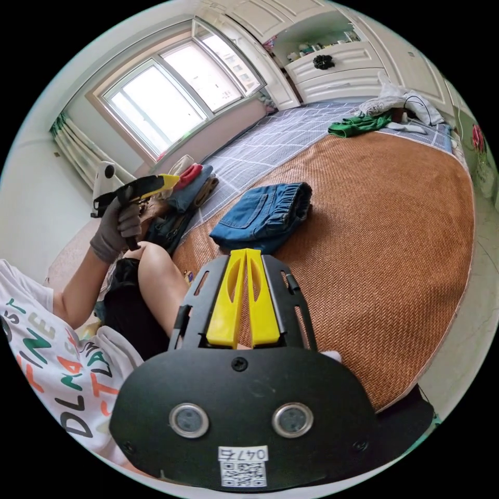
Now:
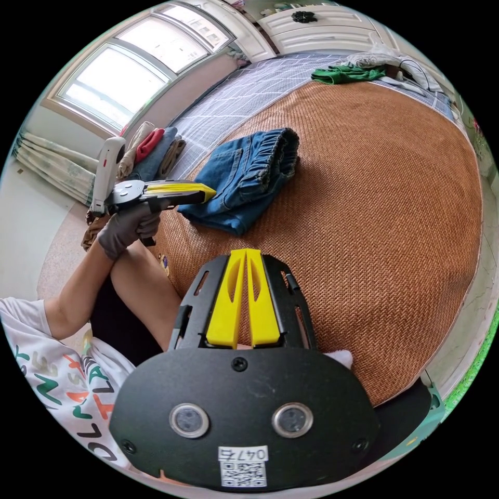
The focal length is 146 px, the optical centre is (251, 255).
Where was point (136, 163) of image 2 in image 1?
[176, 190]
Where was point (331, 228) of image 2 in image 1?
[331, 258]
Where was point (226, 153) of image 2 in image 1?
[254, 195]
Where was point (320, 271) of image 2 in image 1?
[321, 288]
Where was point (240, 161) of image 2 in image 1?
[265, 203]
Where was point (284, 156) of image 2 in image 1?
[300, 204]
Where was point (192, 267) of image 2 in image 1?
hidden
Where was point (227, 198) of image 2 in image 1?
[256, 231]
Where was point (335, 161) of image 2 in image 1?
[338, 208]
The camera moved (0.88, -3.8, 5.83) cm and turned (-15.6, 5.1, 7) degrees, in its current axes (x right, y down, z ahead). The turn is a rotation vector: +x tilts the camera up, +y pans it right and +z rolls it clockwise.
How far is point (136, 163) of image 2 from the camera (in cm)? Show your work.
Same point in image 1: (176, 190)
Lens distortion: too large to triangulate
Depth ~ 40.4 cm
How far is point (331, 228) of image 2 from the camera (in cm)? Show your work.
Same point in image 1: (331, 258)
Lens distortion: too large to triangulate
Depth ~ 16.4 cm
